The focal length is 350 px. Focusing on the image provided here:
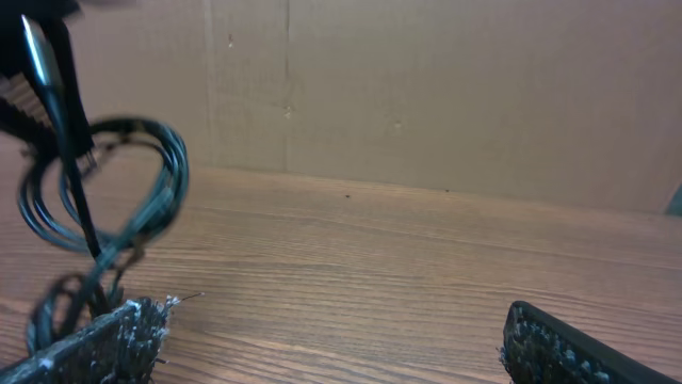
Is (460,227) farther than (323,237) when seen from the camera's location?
Yes

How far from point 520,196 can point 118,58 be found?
0.75 metres

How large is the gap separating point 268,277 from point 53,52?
0.27 metres

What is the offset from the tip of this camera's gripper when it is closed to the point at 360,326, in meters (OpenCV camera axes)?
(0.022, 0.094, 0.232)

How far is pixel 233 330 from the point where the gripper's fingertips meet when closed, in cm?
25.7

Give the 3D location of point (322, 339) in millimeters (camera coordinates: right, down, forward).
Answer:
(-14, 135, 311)

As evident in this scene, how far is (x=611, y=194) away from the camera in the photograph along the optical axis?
0.58 meters

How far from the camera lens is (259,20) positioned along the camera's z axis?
55.4cm

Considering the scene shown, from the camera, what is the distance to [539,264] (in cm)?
43.2

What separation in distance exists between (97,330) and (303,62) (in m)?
0.55

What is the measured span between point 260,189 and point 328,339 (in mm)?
324

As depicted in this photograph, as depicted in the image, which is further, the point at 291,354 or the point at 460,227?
the point at 460,227

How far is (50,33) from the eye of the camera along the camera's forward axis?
175mm

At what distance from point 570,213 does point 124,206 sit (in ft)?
2.28

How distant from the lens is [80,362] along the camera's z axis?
0.219 ft

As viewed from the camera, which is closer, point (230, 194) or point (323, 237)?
point (323, 237)

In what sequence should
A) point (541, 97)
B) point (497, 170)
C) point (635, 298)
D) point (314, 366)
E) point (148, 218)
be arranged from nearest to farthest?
point (148, 218)
point (314, 366)
point (635, 298)
point (541, 97)
point (497, 170)

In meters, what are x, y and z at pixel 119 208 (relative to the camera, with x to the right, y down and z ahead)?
(-0.318, 0.026, 0.501)

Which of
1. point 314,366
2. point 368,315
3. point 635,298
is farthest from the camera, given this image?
point 635,298

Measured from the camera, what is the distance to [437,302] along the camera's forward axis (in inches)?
14.22

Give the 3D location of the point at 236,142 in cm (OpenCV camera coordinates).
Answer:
(-19.0, -8.9, 64.3)

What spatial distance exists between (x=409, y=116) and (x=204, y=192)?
361 millimetres

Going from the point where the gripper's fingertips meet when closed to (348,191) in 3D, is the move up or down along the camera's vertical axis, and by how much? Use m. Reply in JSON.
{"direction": "up", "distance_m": 0.033}

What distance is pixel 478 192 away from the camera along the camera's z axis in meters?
0.61

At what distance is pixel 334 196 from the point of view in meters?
0.57

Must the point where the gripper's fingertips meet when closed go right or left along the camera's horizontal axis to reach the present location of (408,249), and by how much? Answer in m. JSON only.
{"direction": "right", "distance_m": 0.091}

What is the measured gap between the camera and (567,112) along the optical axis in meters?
0.54
